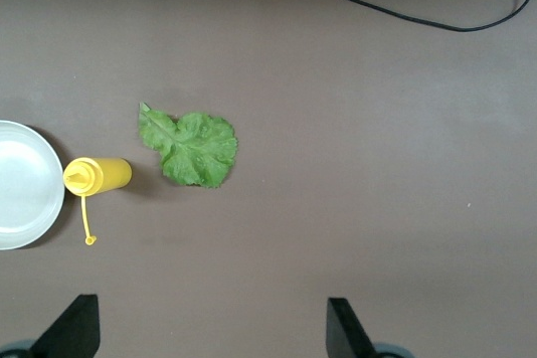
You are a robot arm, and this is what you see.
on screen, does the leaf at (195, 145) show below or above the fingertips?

Above

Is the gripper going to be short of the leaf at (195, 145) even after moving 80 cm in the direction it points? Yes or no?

No

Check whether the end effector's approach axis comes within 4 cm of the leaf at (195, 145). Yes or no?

No

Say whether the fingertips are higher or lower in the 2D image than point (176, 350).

Higher

